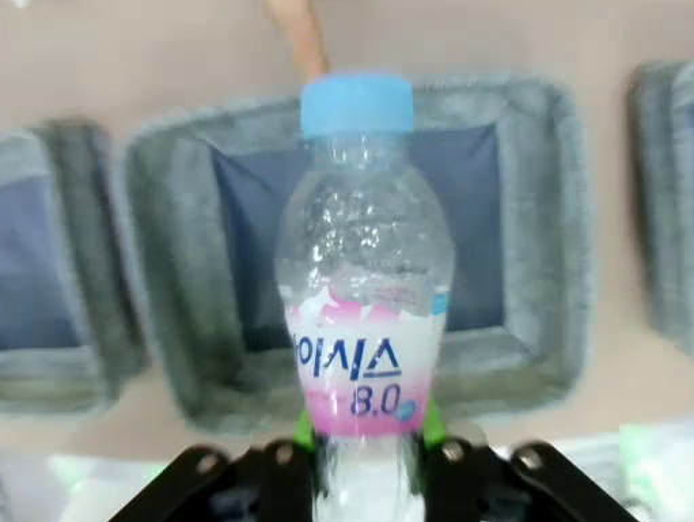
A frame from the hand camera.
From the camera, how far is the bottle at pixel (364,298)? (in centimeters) 10.8 cm
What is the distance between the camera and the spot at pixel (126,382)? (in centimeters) 34.5 cm
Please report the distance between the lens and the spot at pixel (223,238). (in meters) 0.363 m
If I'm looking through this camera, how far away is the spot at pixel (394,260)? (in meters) 0.110 m
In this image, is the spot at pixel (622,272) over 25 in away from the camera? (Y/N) N
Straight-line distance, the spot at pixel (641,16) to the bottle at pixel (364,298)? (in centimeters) 36.0 cm
